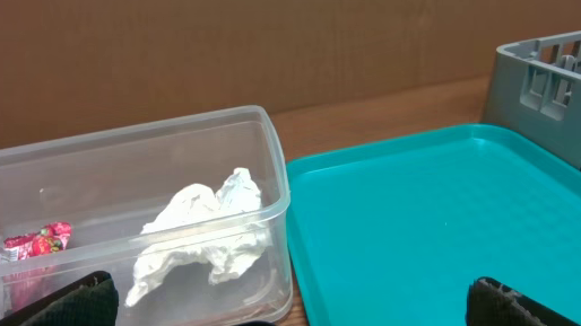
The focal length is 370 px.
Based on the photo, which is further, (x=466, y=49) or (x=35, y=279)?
(x=466, y=49)

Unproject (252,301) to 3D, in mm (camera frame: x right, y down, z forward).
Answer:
(-30, 111, 294)

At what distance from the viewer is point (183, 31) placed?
1.736ft

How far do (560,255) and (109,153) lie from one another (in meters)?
0.42

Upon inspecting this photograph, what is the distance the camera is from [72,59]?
1.720ft

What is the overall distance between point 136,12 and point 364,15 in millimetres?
333

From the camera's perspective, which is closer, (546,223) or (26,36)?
(546,223)

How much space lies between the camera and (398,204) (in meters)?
0.38

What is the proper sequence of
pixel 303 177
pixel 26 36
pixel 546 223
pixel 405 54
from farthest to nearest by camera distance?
pixel 405 54 → pixel 26 36 → pixel 303 177 → pixel 546 223

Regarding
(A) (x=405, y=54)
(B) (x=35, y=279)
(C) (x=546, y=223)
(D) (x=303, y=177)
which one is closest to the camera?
(B) (x=35, y=279)

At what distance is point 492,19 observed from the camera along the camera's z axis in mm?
604

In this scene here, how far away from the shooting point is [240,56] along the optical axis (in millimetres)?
563

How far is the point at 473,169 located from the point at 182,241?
1.091 ft

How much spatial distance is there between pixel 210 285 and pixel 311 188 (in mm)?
173

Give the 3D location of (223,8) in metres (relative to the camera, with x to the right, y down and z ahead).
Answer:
(-0.096, -0.221, 0.523)

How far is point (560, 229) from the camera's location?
32.1 cm

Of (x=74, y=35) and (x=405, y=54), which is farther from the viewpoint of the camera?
(x=405, y=54)

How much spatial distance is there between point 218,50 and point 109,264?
39.2 cm

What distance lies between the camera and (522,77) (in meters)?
0.42

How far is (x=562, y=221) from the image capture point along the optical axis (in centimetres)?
32.9

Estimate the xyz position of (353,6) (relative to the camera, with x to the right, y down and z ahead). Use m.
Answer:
(0.095, -0.238, 0.552)

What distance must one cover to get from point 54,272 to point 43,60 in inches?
16.47

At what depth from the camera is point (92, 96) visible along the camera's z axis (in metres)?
0.56
